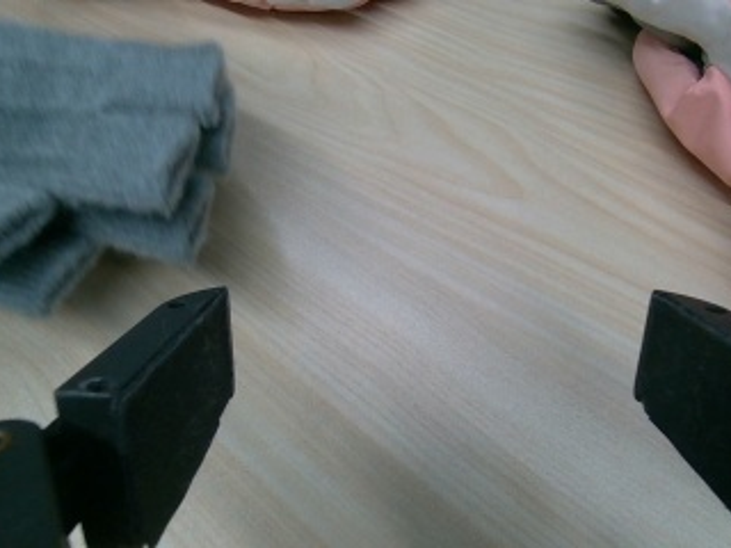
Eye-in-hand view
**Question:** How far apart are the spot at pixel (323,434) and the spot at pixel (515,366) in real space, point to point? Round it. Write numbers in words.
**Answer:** Six centimetres

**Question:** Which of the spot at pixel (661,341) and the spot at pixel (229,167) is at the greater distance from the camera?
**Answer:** The spot at pixel (229,167)

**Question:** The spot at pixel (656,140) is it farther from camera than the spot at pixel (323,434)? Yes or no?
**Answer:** Yes

